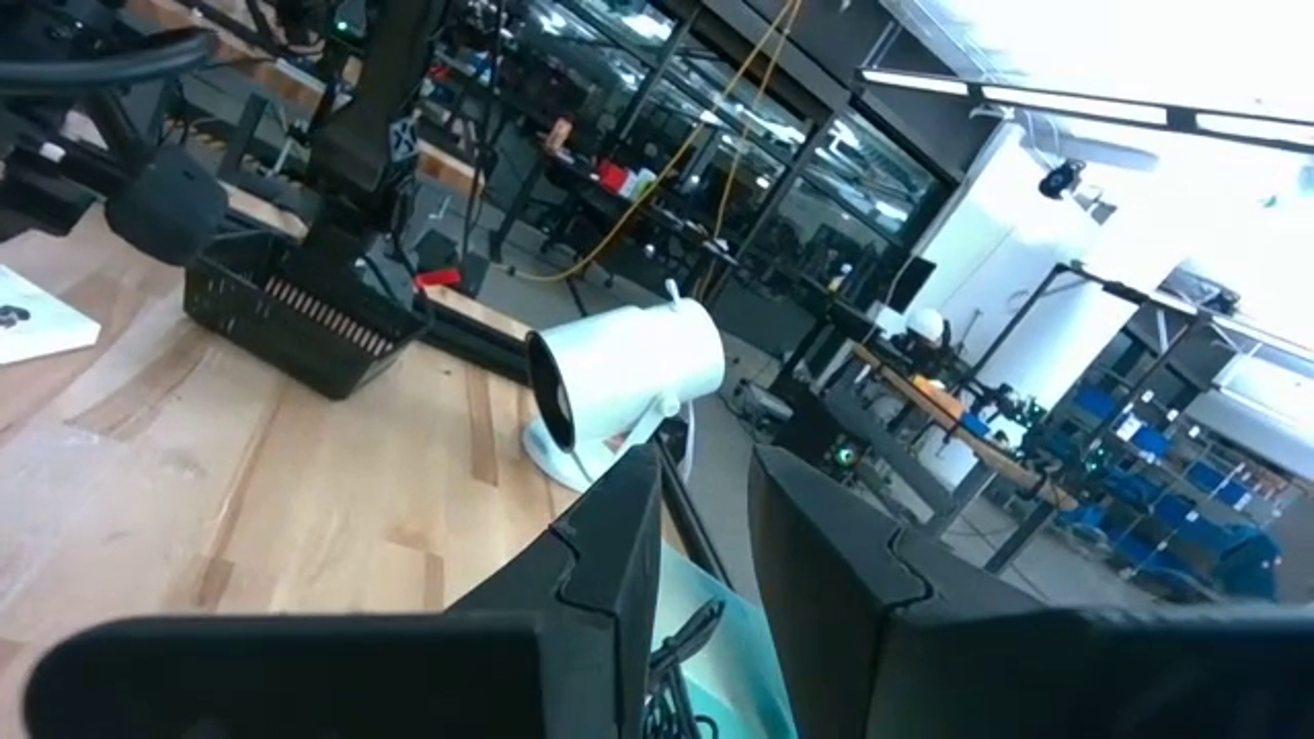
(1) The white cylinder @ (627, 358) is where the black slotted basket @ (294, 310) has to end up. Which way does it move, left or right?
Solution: Right.
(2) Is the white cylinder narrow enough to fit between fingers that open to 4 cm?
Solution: No.
